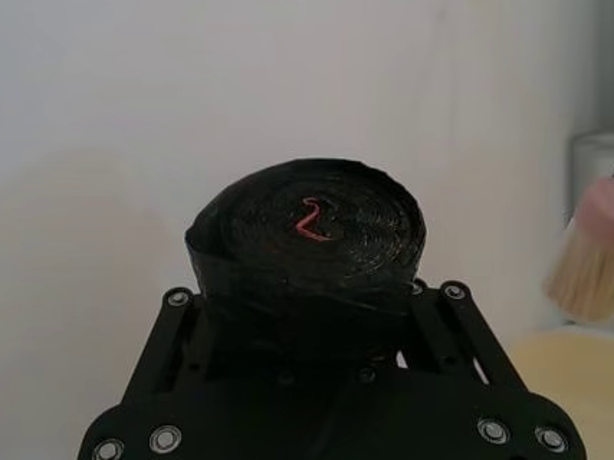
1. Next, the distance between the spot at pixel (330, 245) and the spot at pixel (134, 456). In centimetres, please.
6.0 cm.
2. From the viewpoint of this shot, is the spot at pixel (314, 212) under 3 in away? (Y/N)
N.
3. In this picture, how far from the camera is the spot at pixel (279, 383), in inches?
4.8 in.
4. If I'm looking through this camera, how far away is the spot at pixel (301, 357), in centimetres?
13.3 cm.
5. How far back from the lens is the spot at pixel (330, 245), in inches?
5.3 in.
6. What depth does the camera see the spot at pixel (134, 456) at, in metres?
0.108 m.
